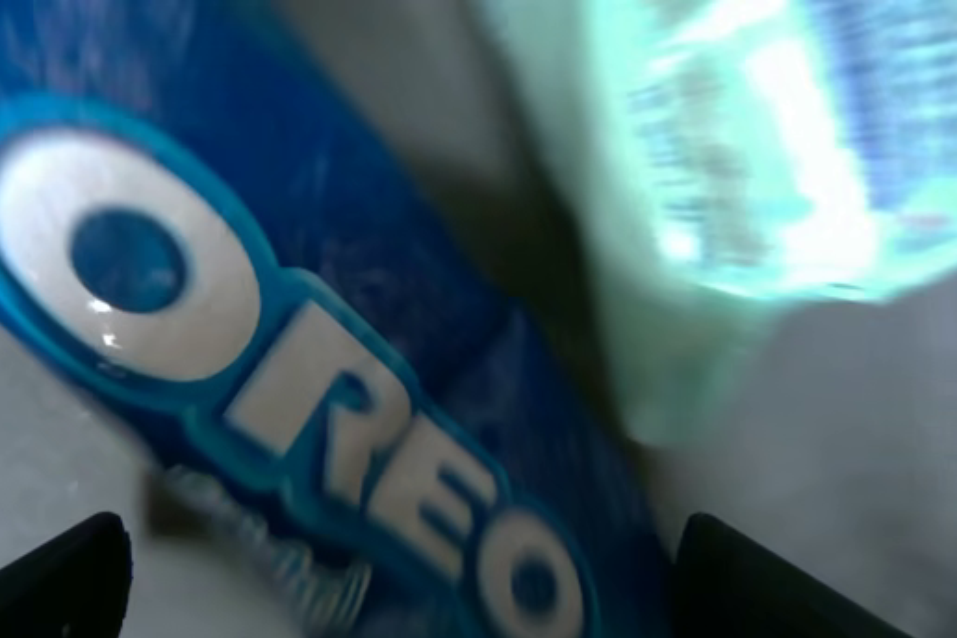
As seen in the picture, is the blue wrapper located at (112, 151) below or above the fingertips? In the picture, the blue wrapper located at (112, 151) is above the fingertips.
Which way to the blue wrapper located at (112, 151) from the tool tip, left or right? Left.
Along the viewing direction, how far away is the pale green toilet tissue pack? It's roughly 6.0 centimetres from the lens.
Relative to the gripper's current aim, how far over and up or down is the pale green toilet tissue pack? You'd go 3.8 centimetres to the right and 6.5 centimetres up.
